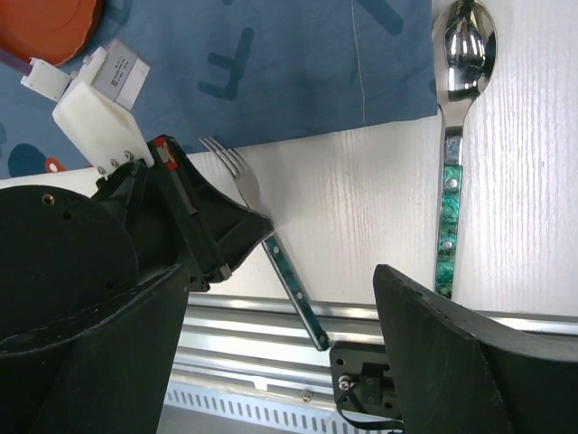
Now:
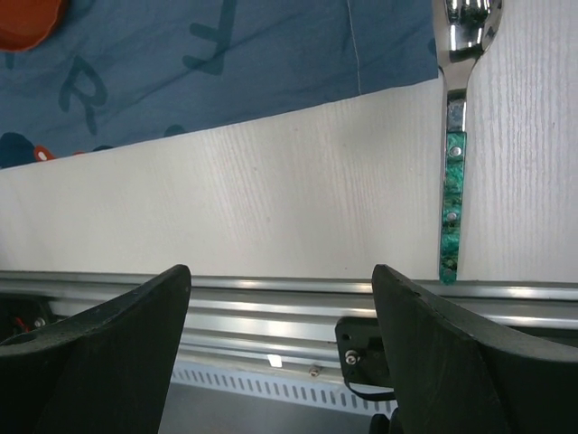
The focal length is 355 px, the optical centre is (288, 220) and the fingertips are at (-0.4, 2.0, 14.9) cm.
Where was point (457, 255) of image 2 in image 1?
[451, 283]
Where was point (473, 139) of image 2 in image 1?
[468, 173]
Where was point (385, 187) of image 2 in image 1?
[384, 215]
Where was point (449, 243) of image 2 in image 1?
[444, 271]
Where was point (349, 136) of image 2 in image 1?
[353, 165]
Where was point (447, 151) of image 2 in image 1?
[444, 183]
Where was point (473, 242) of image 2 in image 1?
[467, 273]
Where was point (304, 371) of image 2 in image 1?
[296, 396]
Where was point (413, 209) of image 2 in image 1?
[410, 237]
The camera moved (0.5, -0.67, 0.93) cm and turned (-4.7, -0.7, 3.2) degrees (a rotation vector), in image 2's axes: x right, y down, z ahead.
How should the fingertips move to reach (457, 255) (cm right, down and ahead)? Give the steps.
Same point in image 1: (451, 283)
Lens distortion: small, but the shift is too small to rely on once the turn is undone
Depth by eye ≈ 25.7 cm
Right of the camera = (x − centre x) × depth ÷ focal length = (457 − 288) × 25.7 ÷ 355 = 12.2 cm
Down from the camera = (y − centre y) × depth ÷ focal length = (255 − 220) × 25.7 ÷ 355 = 2.5 cm
From the fingertips = (right, down, depth) − fingertips = (12.2, 2.5, 25.7) − (-0.4, 2.0, 14.9) = (12.6, 0.5, 10.8) cm
Between the fingers? no
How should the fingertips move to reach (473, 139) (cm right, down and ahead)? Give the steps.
Same point in image 1: (468, 173)
Lens distortion: small
Corrected for the turn = (468, 173) rotated by (4.7, 0.7, -3.2) degrees = (473, 132)
Parallax in y = 132 − 139 = -7 px, too small to triangulate
Depth by eye ≈ 23.0 cm
Right of the camera = (x − centre x) × depth ÷ focal length = (473 − 288) × 23.0 ÷ 355 = 12.0 cm
Down from the camera = (y − centre y) × depth ÷ focal length = (139 − 220) × 23.0 ÷ 355 = -5.2 cm
From the fingertips = (right, down, depth) − fingertips = (12.0, -5.2, 23.0) − (-0.4, 2.0, 14.9) = (12.4, -7.2, 8.1) cm
Between the fingers? no
